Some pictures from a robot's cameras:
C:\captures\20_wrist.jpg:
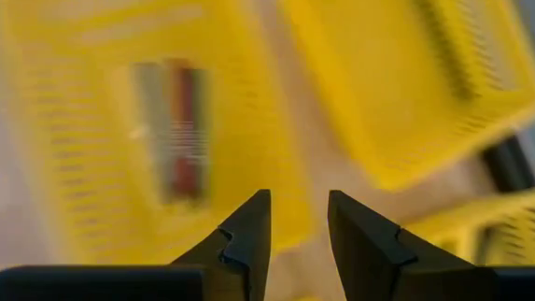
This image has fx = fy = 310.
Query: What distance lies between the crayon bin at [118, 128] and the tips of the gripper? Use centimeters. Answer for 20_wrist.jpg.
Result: 13.8 centimetres from the fingertips.
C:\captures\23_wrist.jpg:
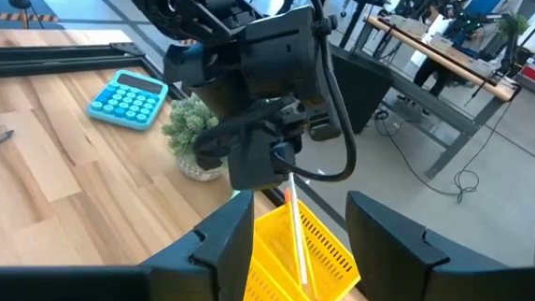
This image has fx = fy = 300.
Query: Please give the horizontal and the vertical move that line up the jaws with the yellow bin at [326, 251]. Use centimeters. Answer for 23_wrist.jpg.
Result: Adjust 6.8 centimetres right and 26.0 centimetres down.
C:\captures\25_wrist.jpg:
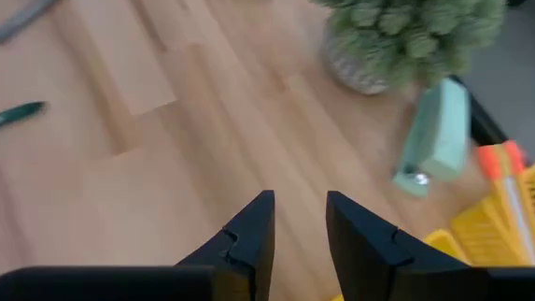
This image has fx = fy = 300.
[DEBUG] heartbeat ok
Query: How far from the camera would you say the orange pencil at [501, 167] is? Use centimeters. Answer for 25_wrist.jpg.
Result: 21.6 centimetres or so.
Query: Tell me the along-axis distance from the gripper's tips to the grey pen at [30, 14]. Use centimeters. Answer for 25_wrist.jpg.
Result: Around 19.0 centimetres to go.
